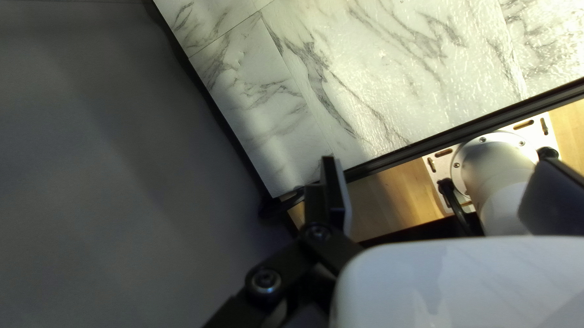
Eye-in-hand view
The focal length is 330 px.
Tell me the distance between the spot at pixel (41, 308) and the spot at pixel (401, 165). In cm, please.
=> They're about 52.8 cm apart.
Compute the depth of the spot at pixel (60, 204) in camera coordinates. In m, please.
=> 0.355 m from the camera.
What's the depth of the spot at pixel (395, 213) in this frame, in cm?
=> Roughly 63.3 cm.
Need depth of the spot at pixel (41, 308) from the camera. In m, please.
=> 0.309 m from the camera.
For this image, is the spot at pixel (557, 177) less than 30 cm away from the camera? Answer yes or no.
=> yes
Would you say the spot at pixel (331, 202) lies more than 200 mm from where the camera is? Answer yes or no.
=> no
